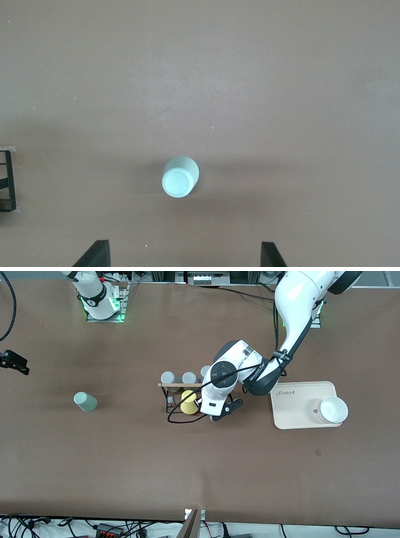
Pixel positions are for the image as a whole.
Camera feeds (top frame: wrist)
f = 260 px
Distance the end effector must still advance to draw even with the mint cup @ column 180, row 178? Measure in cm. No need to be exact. roughly 29 centimetres
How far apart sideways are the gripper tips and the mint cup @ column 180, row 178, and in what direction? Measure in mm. left by 30 millimetres
